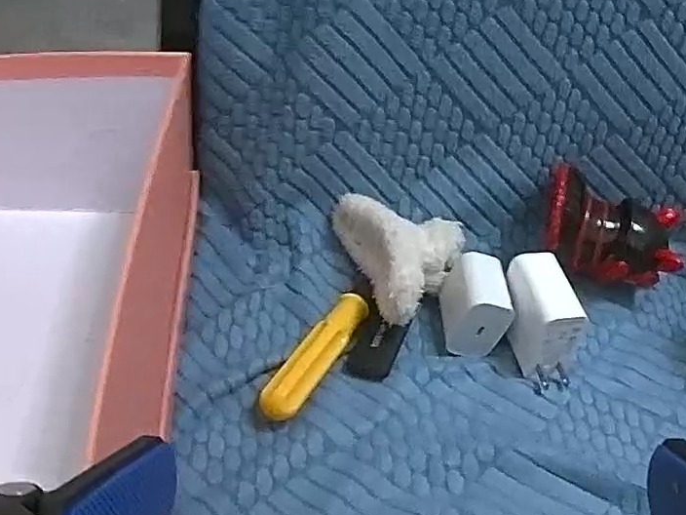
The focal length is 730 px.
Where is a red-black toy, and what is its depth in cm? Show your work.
Location: (604, 239)
Opposite edges: (591, 283), (625, 198)
Size in pixels = sqrt((625 - 591)**2 + (283 - 198)**2) = 92 px
True size ~ 6.2 cm
Distance from the camera = focal length * true size / size in pixels = 730 * 6.2 / 92 = 49.2 cm
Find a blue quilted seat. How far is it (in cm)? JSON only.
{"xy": [436, 443], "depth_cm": 37.7}
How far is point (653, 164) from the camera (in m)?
0.50
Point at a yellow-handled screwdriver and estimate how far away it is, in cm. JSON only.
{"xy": [309, 358], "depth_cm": 38.2}
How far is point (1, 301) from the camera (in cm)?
39.6
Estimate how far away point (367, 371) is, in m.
0.40
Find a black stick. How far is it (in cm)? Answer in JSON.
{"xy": [375, 347], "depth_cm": 40.9}
